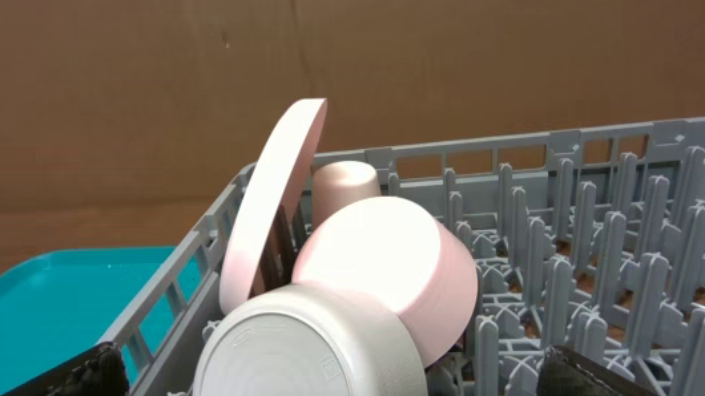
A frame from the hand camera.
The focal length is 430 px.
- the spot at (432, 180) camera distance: 475 mm
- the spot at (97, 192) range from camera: 713 mm
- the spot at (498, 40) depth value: 529 mm
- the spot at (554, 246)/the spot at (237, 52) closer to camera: the spot at (554, 246)
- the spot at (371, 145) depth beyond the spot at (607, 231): 291 mm
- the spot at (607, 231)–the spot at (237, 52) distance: 476 mm
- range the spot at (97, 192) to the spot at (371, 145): 478 mm
